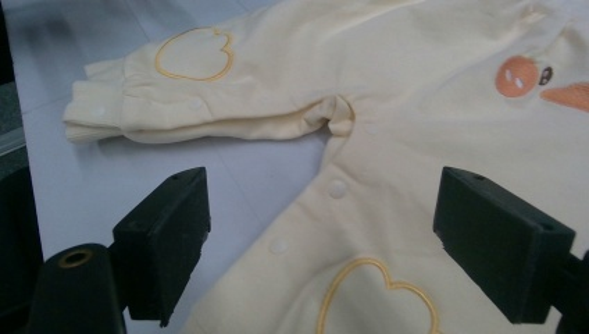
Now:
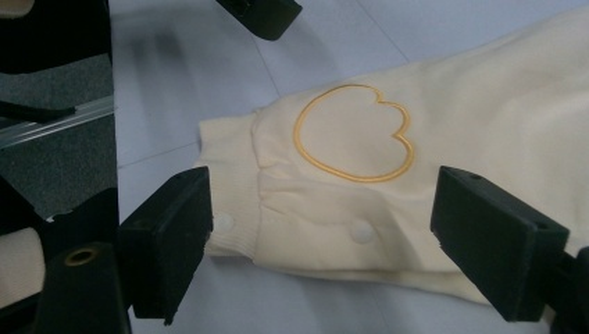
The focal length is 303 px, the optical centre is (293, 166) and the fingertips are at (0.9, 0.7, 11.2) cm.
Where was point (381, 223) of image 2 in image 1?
[209, 97]
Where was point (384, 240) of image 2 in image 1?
[210, 105]
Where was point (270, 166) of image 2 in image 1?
[132, 76]
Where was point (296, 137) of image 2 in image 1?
[157, 63]
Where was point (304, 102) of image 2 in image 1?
[163, 42]
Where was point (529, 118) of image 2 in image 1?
[320, 34]
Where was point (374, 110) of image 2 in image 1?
[210, 39]
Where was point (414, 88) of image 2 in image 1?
[241, 23]
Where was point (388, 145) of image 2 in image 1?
[217, 56]
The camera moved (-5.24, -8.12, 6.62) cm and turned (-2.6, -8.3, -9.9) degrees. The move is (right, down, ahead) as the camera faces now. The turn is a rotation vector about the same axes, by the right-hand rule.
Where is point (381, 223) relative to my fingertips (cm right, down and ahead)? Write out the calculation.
Same point in image 1: (209, 97)
Lens distortion: small
Without the rotation = (209, 97) rotated by (2.6, 8.3, 9.9) degrees = (268, 75)
Parallax in y = 75 − 223 = -148 px
Pixels from centre = 75 − 166 = -91 px
Depth = (focal length × move down − pixels from centre × move ahead) ÷ parallax = (303 × (-8.12) − (-91) × 6.62) ÷ (-148) = (-2460.36 − (-602.42)) ÷ (-148) = -1857.94 ÷ (-148) = 12.6 cm
Right of the camera = (x − centre x) × depth ÷ focal length = (381 − 293) × 12.6 ÷ 303 = 3.7 cm
Down from the camera = (y − centre y) × depth ÷ focal length = (223 − 166) × 12.6 ÷ 303 = 2.4 cm
Offset = (right, down, depth) − fingertips = (3.7, 2.4, 12.6) − (0.9, 0.7, 11.2) = (2.8, 1.7, 1.4) cm
Between the fingers? no
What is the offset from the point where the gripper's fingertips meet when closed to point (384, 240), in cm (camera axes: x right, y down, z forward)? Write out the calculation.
Same point in image 1: (210, 105)
Lens distortion: small
Without the rotation = (210, 105) rotated by (2.6, 8.3, 9.9) degrees = (267, 83)
Parallax in y = 83 − 240 = -157 px
Pixels from centre = 83 − 166 = -83 px
Depth = (focal length × move down − pixels from centre × move ahead) ÷ parallax = (303 × (-8.12) − (-83) × 6.62) ÷ (-157) = (-2460.36 − (-549.46)) ÷ (-157) = -1910.9 ÷ (-157) = 12.2 cm
Right of the camera = (x − centre x) × depth ÷ focal length = (384 − 293) × 12.2 ÷ 303 = 3.7 cm
Down from the camera = (y − centre y) × depth ÷ focal length = (240 − 166) × 12.2 ÷ 303 = 3.0 cm
Offset = (right, down, depth) − fingertips = (3.7, 3.0, 12.2) − (0.9, 0.7, 11.2) = (2.8, 2.3, 1.0) cm
Between the fingers? no
